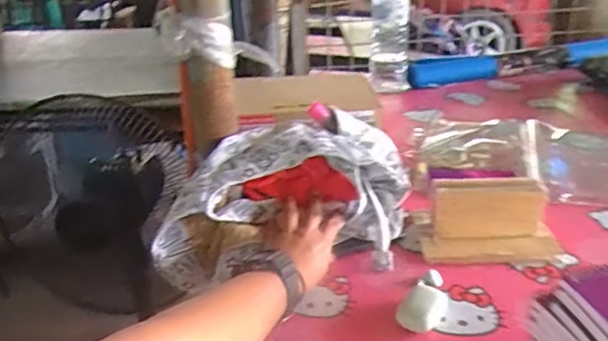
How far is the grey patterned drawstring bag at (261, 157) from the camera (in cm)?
66.6
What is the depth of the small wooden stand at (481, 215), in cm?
62.9
